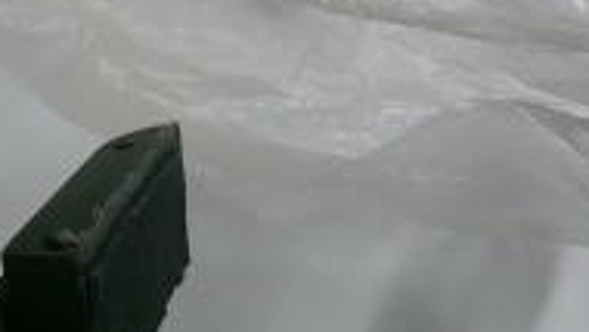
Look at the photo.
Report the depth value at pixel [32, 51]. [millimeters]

Its depth is about 156 mm.

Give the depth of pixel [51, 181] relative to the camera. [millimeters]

The camera is 194 mm from pixel [51, 181].

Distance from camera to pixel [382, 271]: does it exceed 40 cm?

No.

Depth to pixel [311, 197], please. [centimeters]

It's about 19.6 cm away.

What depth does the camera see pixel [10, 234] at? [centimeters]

That's 18.4 cm.

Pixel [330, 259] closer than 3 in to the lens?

No.

